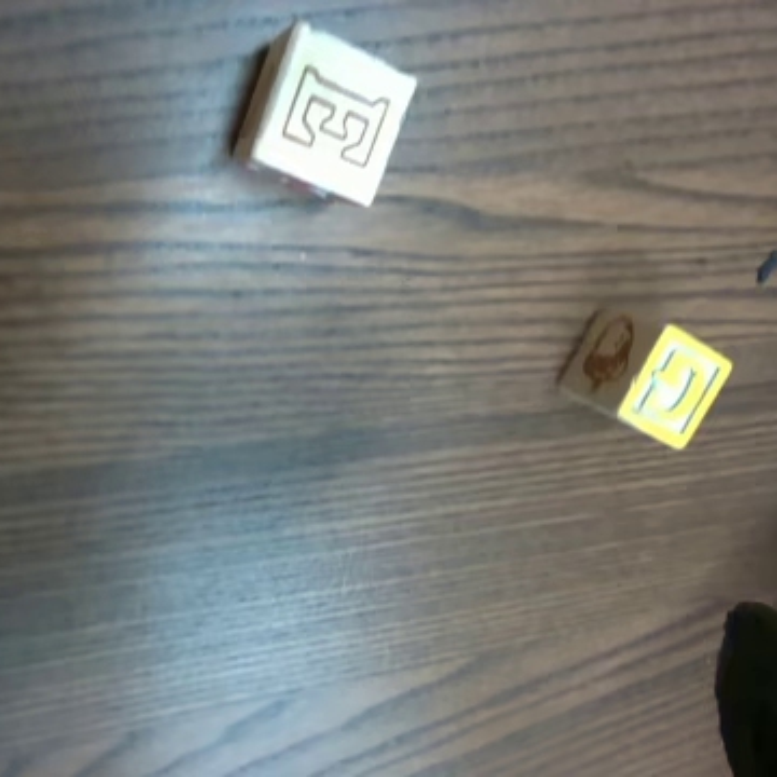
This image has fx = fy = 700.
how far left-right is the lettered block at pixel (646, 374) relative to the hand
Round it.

Right: 9 centimetres

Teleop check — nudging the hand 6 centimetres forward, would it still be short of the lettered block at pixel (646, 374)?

Yes

